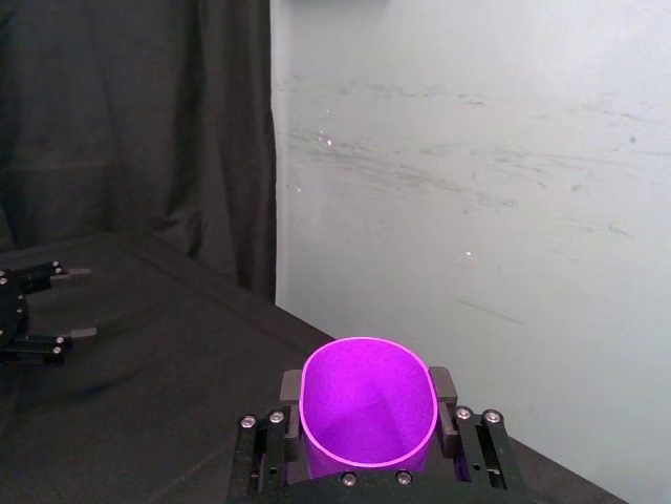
Quick one: depth of the purple cup at (364,414)? Report lengths in cm. Number only.
19.5

What's farther from the viewpoint: the point at (81,298) or the point at (9,276)?
point at (81,298)

Straight-line distance, the purple cup at (364,414) to the point at (72,40)? Report lengths in cm. Number only.
76.7

Give an estimate of the distance between the point at (458,124) and the point at (9,276). Report lengths in cm. Number only.
58.8

Depth estimate for the point at (458,124), please. Report lengths in cm. Number only.
63.1

